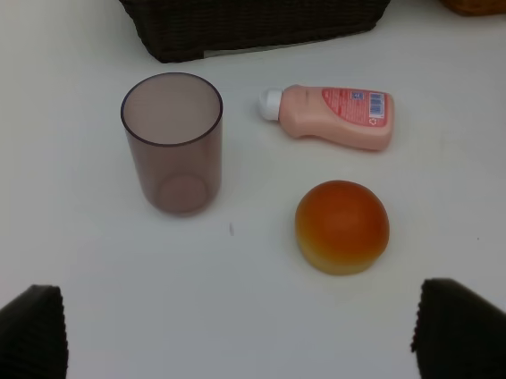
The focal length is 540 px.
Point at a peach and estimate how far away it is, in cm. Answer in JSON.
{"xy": [342, 226], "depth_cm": 37.5}
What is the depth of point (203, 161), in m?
0.37
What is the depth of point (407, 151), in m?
0.47
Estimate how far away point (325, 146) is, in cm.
47.1
